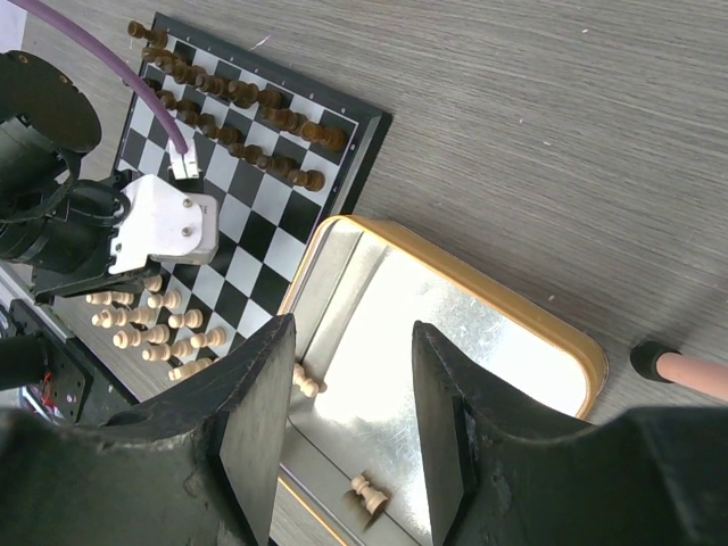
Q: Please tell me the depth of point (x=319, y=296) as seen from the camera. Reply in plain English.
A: Point (x=319, y=296) lies at roughly 0.358 m from the camera.
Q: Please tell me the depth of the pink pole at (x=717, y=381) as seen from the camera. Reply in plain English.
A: The pink pole at (x=717, y=381) lies at roughly 0.194 m from the camera.
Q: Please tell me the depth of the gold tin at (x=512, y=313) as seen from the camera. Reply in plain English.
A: The gold tin at (x=512, y=313) lies at roughly 0.252 m from the camera.
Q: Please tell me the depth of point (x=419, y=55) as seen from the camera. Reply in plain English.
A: Point (x=419, y=55) lies at roughly 0.333 m from the camera.
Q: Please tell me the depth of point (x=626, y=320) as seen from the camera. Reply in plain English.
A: Point (x=626, y=320) lies at roughly 0.270 m from the camera.
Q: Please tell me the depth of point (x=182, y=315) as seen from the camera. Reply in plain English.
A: Point (x=182, y=315) lies at roughly 0.434 m from the camera.
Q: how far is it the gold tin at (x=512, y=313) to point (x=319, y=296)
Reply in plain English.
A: A straight line from the gold tin at (x=512, y=313) to point (x=319, y=296) would be 0.152 m long.
